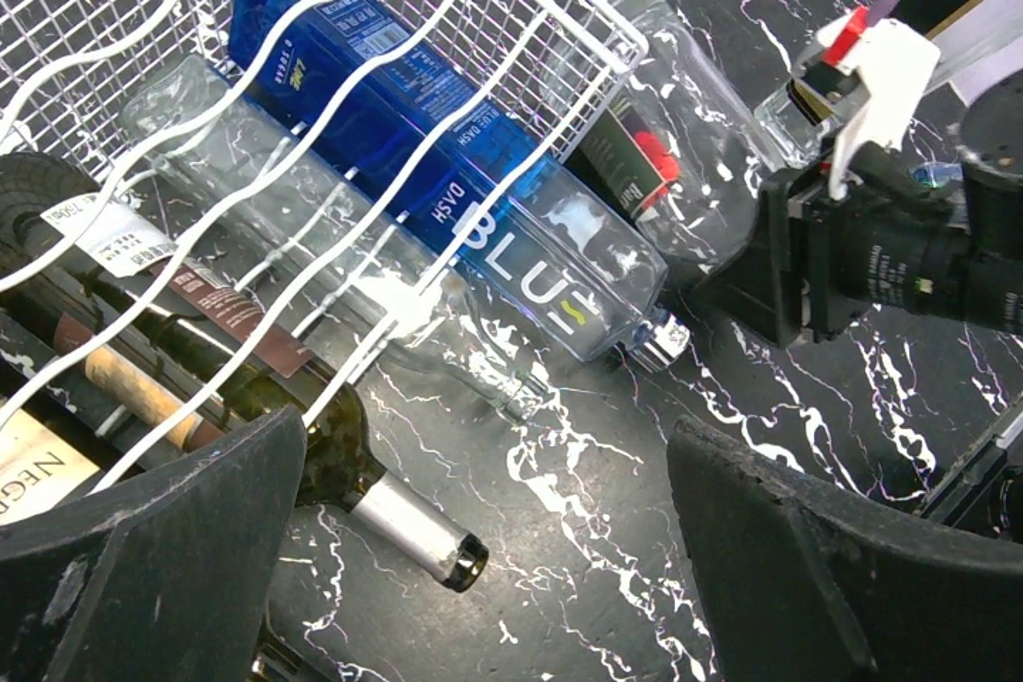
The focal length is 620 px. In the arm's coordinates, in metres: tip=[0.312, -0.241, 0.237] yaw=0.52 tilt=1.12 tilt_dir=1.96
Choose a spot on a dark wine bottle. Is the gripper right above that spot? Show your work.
Dark wine bottle: at (43, 465)
Spot straight below the gripper: (380, 460)
Offset right in the picture ≈ -0.144 m
Offset up in the picture ≈ -0.008 m
Picture right, in the arm's axes = (cos(yaw), sin(yaw)) = (cos(0.52), sin(0.52)) = (0.868, 0.497)
Picture up, in the arm's axes = (-sin(yaw), cos(yaw)) = (-0.497, 0.868)
Move = offset right · picture right + offset up · picture up = -0.144 · (0.868, 0.497) + (-0.008) · (-0.497, 0.868) = (-0.121, -0.079) m
Goal = tip + move = (0.312, -0.241) + (-0.121, -0.079) = (0.191, -0.320) m
Length of the move = √((-0.121)² + (-0.079)²) = 0.145 m
Lined up (within 0.02 m)? 0.145 ≥ 0.02, so no
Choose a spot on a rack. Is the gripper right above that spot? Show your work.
Rack: at (56, 67)
Spot straight below the gripper: (380, 460)
Offset right in the picture ≈ -0.147 m
Offset up in the picture ≈ 0.145 m
Picture right, in the arm's axes = (cos(yaw), sin(yaw)) = (cos(0.52), sin(0.52)) = (0.868, 0.497)
Picture up, in the arm's axes = (-sin(yaw), cos(yaw)) = (-0.497, 0.868)
Move = offset right · picture right + offset up · picture up = -0.147 · (0.868, 0.497) + 0.145 · (-0.497, 0.868) = (-0.200, 0.053) m
Goal = tip + move = (0.312, -0.241) + (-0.200, 0.053) = (0.112, -0.188) m
Length of the move = √((-0.200)² + 0.053²) = 0.207 m
Lined up (within 0.02 m)? 0.207 ≥ 0.02, so no
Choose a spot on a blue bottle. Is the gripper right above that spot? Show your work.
Blue bottle: at (553, 249)
Spot straight below the gripper: (380, 460)
Offset right in the picture ≈ 0.081 m
Offset up in the picture ≈ 0.111 m
Picture right, in the arm's axes = (cos(yaw), sin(yaw)) = (cos(0.52), sin(0.52)) = (0.868, 0.497)
Picture up, in the arm's axes = (-sin(yaw), cos(yaw)) = (-0.497, 0.868)
Move = offset right · picture right + offset up · picture up = 0.081 · (0.868, 0.497) + 0.111 · (-0.497, 0.868) = (0.015, 0.137) m
Goal = tip + move = (0.312, -0.241) + (0.015, 0.137) = (0.327, -0.104) m
Length of the move = √(0.015² + 0.137²) = 0.138 m
Lined up (within 0.02 m)? 0.138 ≥ 0.02, so no
